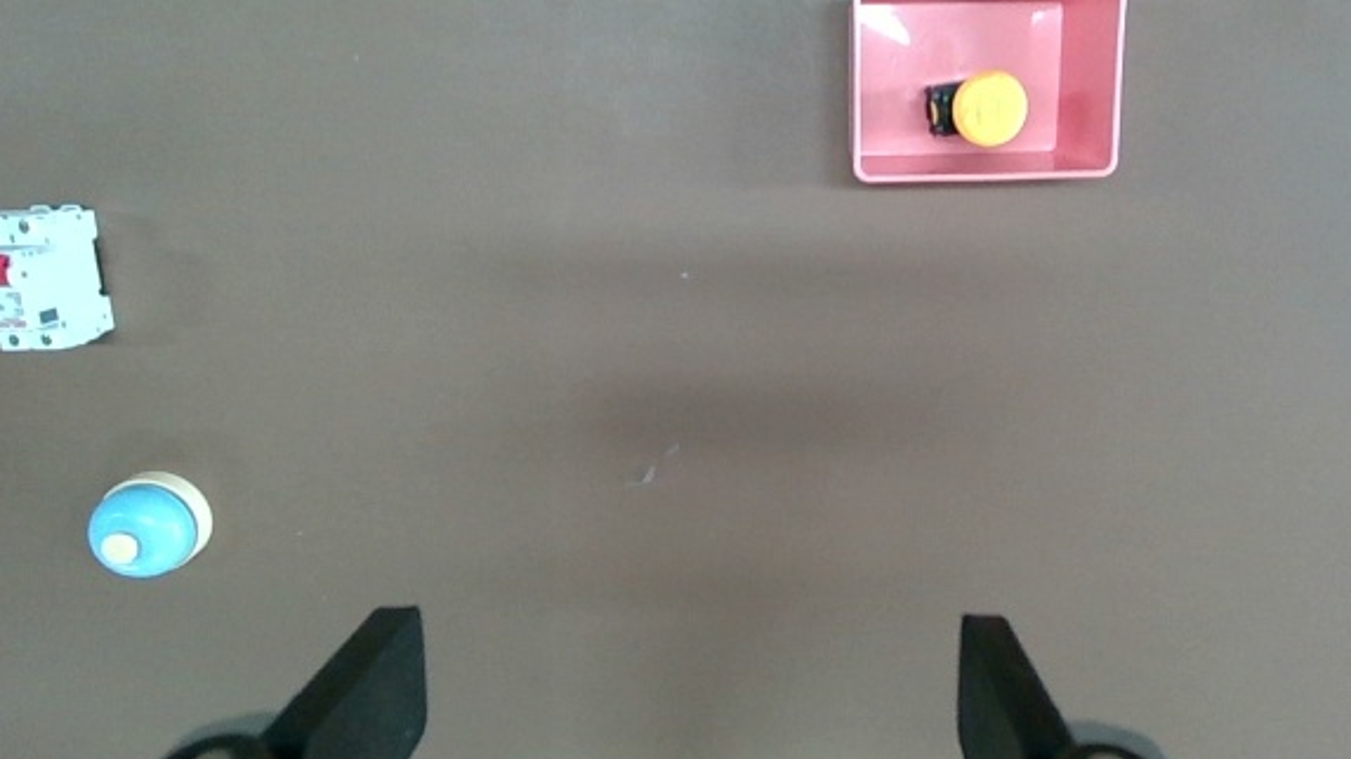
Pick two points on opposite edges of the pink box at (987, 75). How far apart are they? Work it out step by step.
True size ≈ 15.1 cm
Opposite edges: (852, 75), (1121, 75)
Apparent size = 1121 - 852 = 269 px
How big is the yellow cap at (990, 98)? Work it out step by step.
True size ≈ 3.8 cm
Opposite edges: (990, 71), (990, 147)
Apparent size = 147 - 71 = 76 px
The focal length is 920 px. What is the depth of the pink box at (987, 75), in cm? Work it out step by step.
Depth = focal length · true size / apparent size = 920 · 15.1 / 269 = 51.6 cm
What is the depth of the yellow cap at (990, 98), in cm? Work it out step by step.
Depth = focal length · true size / apparent size = 920 · 3.8 / 76 = 46.0 cm
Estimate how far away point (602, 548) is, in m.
0.605
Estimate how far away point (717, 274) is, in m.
0.569
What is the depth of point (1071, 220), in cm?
57.3
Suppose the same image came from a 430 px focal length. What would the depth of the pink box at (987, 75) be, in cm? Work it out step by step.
Depth = focal length · true size / apparent size = 430 · 15.1 / 269 = 24.1 cm
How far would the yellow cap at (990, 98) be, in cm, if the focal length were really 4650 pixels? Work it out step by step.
Depth = focal length · true size / apparent size = 4650 · 3.8 / 76 = 232.5 cm
